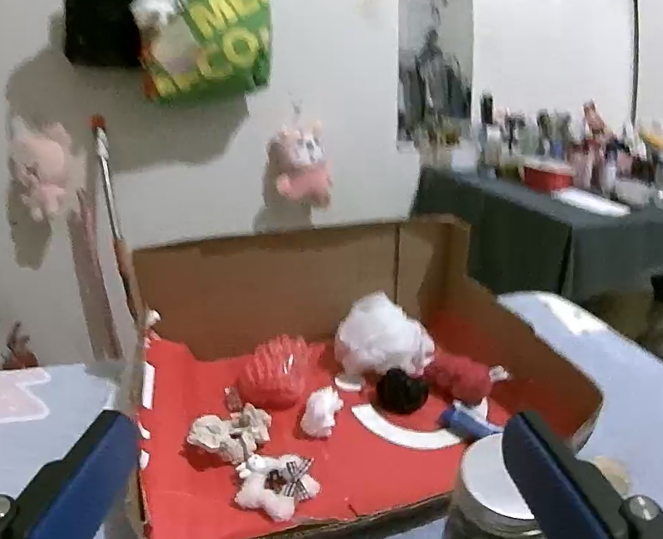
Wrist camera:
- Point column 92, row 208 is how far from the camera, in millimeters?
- 1144 millimeters
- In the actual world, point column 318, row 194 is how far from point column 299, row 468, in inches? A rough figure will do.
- 41 inches
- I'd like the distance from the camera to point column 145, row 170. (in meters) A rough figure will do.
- 1.17 meters
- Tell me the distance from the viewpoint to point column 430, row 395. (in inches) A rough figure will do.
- 16 inches
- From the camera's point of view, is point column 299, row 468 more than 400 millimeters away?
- no
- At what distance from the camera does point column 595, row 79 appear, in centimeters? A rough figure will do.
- 155 centimeters
